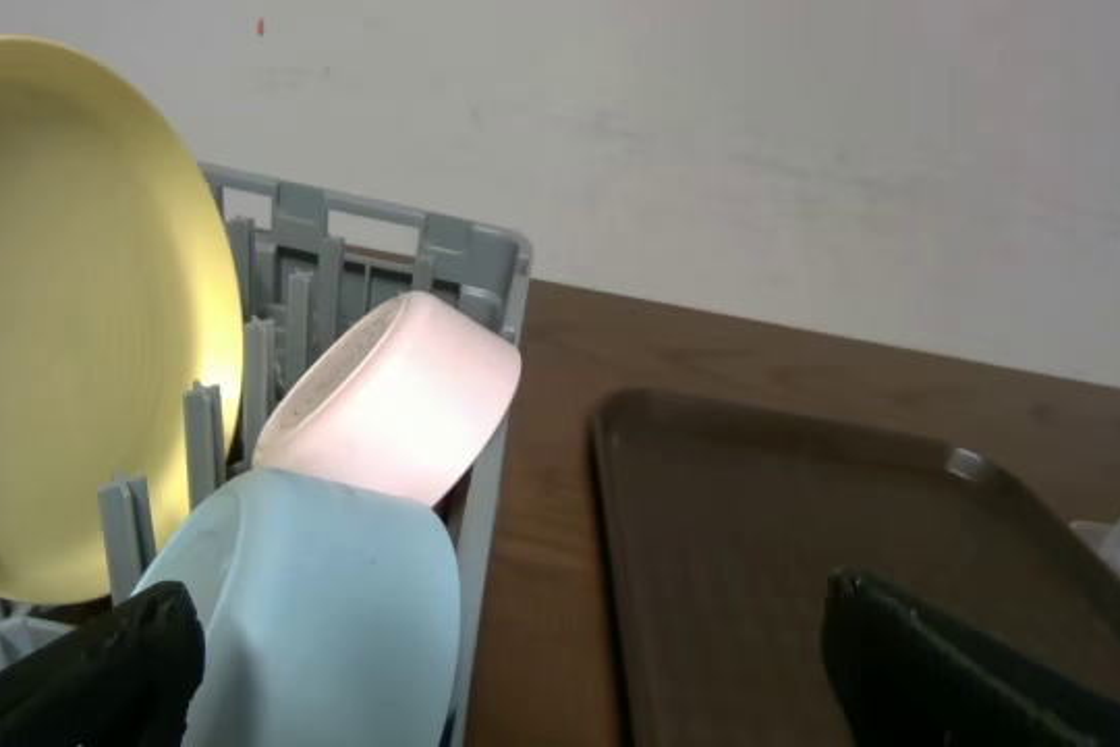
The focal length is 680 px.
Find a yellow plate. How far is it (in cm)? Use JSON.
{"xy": [36, 308], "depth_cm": 23.8}
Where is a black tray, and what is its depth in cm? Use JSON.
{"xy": [756, 496], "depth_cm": 40.5}
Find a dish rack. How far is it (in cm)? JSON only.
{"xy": [480, 256], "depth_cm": 43.3}
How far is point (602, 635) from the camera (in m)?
0.304
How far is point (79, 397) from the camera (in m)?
0.255
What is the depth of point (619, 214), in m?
0.592
